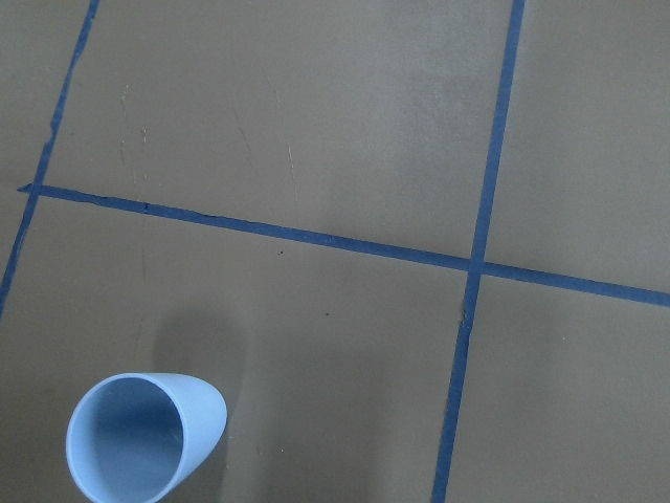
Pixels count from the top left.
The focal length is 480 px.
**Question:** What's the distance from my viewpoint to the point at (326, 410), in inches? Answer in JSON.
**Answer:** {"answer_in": 14.8}

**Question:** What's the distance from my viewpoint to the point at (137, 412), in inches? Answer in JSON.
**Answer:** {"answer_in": 14.1}

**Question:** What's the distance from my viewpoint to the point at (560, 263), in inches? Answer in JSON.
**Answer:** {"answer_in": 14.7}

